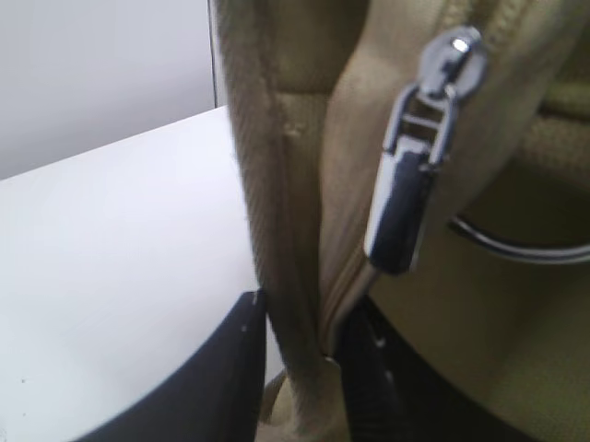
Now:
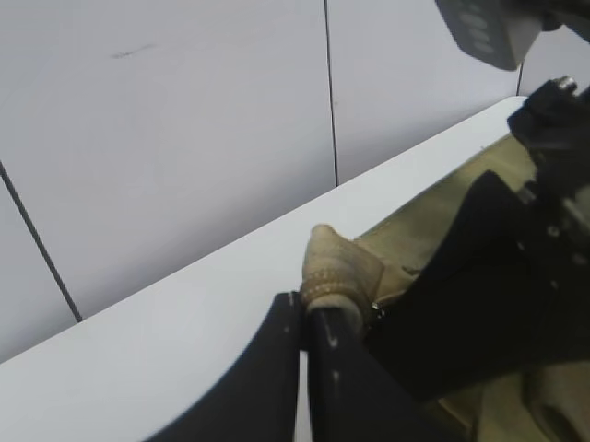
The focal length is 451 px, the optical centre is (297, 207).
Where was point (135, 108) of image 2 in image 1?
out of view
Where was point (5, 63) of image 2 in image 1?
out of view
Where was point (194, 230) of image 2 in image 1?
out of view
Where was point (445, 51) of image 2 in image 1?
out of view
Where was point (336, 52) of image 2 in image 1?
out of view
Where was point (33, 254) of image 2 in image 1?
out of view
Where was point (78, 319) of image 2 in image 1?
out of view
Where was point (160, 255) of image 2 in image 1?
out of view
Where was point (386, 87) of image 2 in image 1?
out of view
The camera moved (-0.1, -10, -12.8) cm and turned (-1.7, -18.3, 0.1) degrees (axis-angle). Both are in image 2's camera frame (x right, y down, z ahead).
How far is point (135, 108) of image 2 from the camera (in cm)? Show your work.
In image 1: out of view, so can't triangulate
Depth by eye ~ 42.7 cm
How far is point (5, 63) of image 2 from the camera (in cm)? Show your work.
In image 1: out of view, so can't triangulate
Depth by eye ~ 34.9 cm
